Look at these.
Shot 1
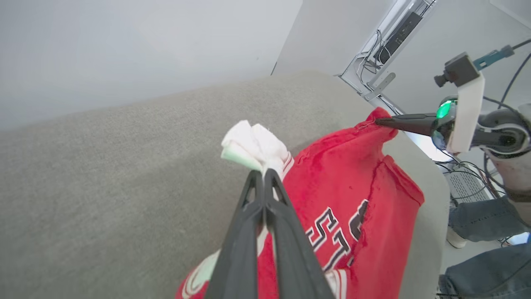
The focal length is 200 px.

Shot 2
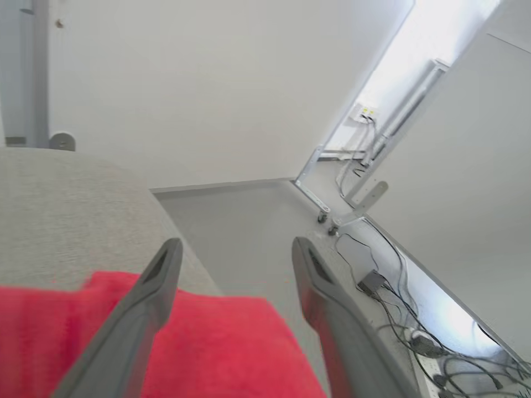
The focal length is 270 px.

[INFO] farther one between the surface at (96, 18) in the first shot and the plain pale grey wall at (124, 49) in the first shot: the plain pale grey wall at (124, 49) in the first shot
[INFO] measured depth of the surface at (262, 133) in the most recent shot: 876 millimetres
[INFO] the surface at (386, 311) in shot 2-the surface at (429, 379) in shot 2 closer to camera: the surface at (429, 379) in shot 2
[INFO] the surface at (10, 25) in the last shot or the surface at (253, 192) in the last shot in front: the surface at (10, 25) in the last shot
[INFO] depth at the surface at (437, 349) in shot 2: 923 millimetres
